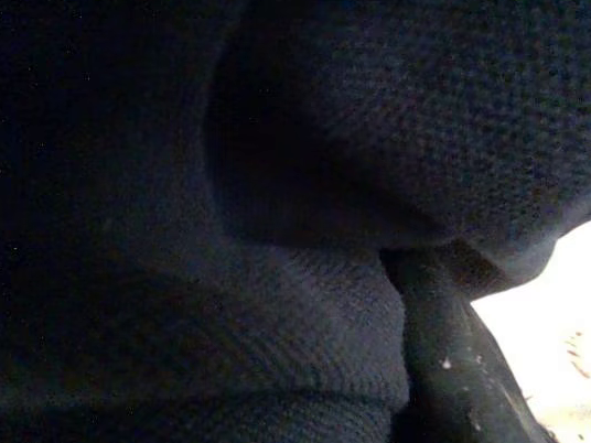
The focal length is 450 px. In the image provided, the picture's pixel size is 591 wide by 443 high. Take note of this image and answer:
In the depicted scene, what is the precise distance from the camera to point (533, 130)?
0.050 m

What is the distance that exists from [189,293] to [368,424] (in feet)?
0.089

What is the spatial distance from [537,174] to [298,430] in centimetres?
4.2

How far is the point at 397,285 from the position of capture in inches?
2.78

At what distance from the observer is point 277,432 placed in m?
0.053

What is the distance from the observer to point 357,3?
0.047 meters

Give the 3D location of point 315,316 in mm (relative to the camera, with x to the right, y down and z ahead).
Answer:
(3, 12, 55)

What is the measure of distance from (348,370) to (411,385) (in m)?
0.012

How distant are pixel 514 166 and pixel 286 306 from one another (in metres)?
0.032

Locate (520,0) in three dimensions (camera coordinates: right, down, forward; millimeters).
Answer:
(24, -24, 46)

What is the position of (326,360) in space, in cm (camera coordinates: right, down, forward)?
(0.4, 1.6, 5.3)

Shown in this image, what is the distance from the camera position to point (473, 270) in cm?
7.7

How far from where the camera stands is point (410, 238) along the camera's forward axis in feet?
0.195

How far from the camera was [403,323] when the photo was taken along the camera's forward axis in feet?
0.201

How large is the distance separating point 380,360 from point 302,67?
3.7cm

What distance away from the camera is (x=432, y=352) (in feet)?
0.200

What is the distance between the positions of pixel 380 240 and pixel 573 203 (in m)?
0.025

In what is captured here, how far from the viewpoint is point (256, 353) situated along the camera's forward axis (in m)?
0.052
